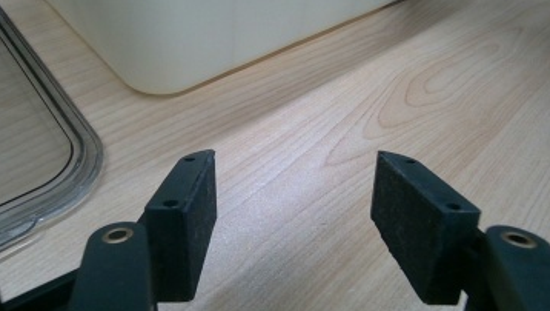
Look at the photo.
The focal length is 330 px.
Q: Determine whether point (347, 136) is positioned farther from the camera than point (185, 203). Return a boolean.
A: True
Q: Which sits in front relative to the camera, point (226, 228) or point (329, 3)? Reply in plain English.
A: In the comparison between point (226, 228) and point (329, 3), the closer to the camera is point (226, 228).
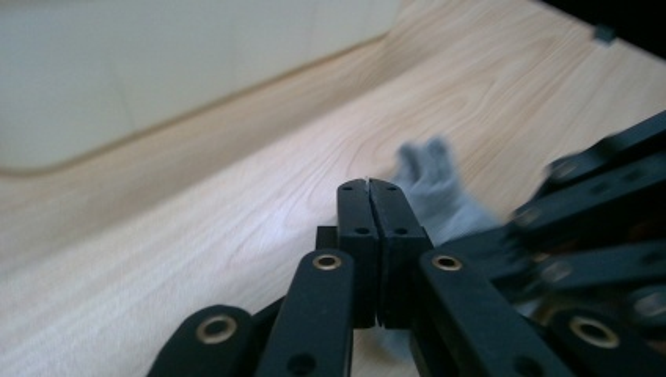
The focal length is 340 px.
Q: Determine whether point (179, 113) is positioned farther from the camera than point (520, 121). Return a boolean.
A: False
Q: Which sits in front relative to the camera, point (162, 316) or point (156, 71)? Reply in plain English.
A: In the comparison between point (162, 316) and point (156, 71), the closer to the camera is point (162, 316).
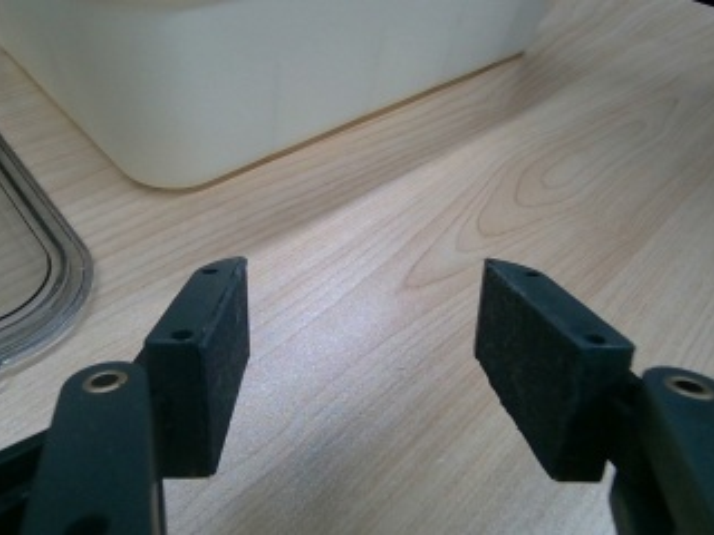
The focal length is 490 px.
Q: Determine whether point (520, 331) is positioned farther from the camera than point (132, 65). Return a boolean.
A: False
Q: Which sits in front relative to the camera, point (579, 235) or point (342, 355)? Reply in plain English.
A: In the comparison between point (579, 235) and point (342, 355), the closer to the camera is point (342, 355).
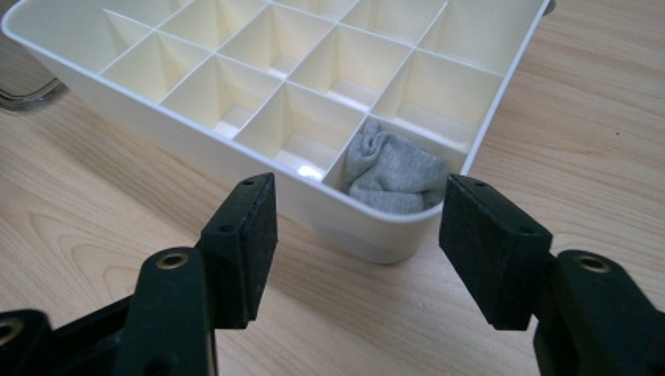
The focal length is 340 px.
Q: Determine whether point (278, 350) is positioned farther from the camera than point (385, 68). Return a boolean.
A: False
Q: Which sits in front relative to the camera, point (414, 201) or point (461, 121)? Reply in plain English.
A: In the comparison between point (414, 201) and point (461, 121), the closer to the camera is point (414, 201).
